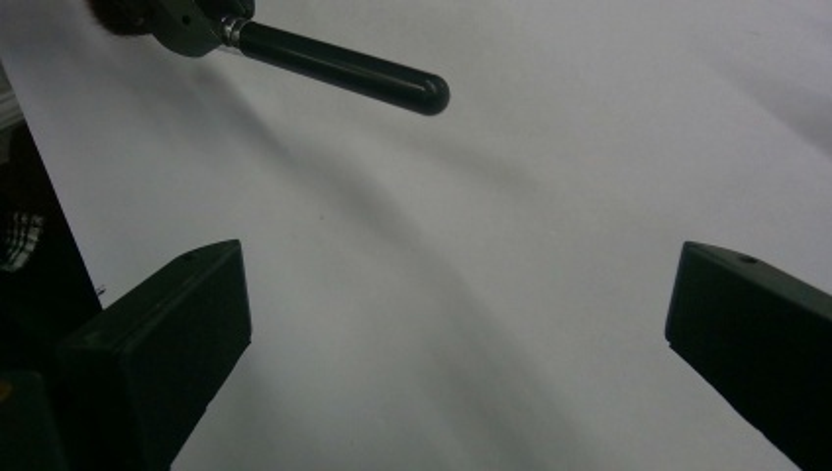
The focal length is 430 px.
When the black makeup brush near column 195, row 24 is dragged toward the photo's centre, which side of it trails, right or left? Left.
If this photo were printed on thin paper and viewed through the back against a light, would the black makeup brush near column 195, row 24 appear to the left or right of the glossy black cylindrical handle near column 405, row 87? Right.
